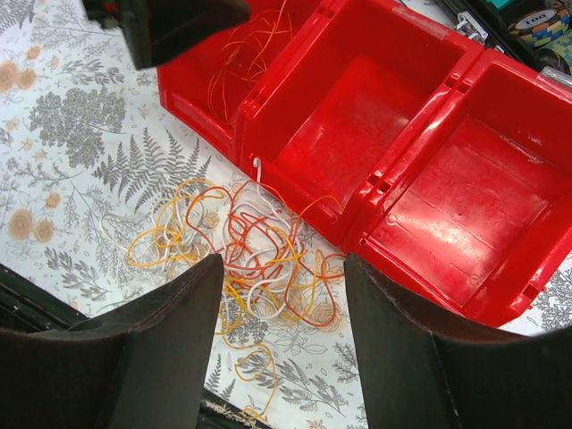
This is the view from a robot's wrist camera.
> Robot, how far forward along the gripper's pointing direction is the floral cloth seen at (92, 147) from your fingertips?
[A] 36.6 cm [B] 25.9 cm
B
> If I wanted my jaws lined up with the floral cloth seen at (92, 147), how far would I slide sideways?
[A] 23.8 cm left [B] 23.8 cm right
A
